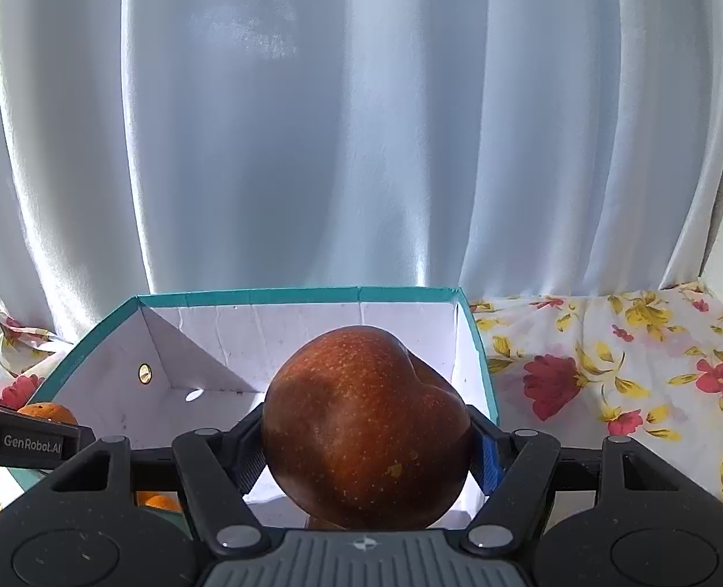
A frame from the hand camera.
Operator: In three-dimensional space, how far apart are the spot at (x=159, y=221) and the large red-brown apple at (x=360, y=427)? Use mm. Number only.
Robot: 374
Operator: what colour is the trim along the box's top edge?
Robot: Teal green
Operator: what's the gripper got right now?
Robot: It's holding a shiny reddish-brown round fruit between its two fingers.
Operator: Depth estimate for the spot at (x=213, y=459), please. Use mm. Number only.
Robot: 79
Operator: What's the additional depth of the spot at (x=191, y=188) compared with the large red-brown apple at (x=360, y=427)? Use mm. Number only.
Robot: 293
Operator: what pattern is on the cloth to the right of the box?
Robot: It has red flowers and yellow leaves on a white background.
